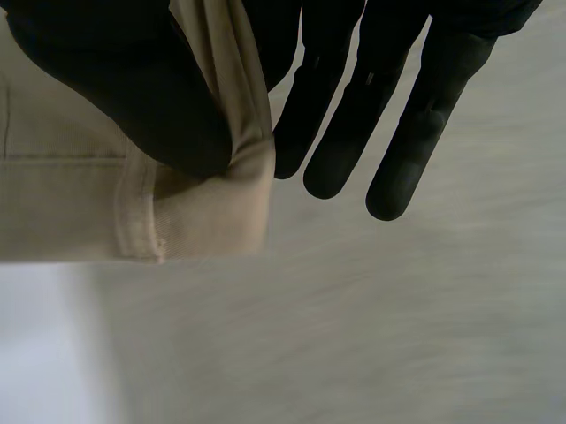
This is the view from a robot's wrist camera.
(1) Depth estimate for pixel [156, 363], please.
Solution: 54.8cm
(2) Pixel [377, 249] is how far from the camera?
Solution: 55.8cm
(3) how far away is pixel [256, 404] from the camera in this shot
Solution: 55.5cm
(4) Checking: how far is pixel [113, 266] from my camera right now?
Solution: 55.3cm
(5) Report the depth value at pixel [175, 382].
Solution: 55.0cm
(6) How far off is pixel [113, 266] from pixel [256, 404]?
Solution: 31.7cm
(7) Along the viewing direction, how far away is pixel [341, 363]?
Solution: 56.0cm
(8) Tell me if pixel [397, 342] is beyond 80cm from the camera. Write 1 for yes and 0 for no.
Solution: 0
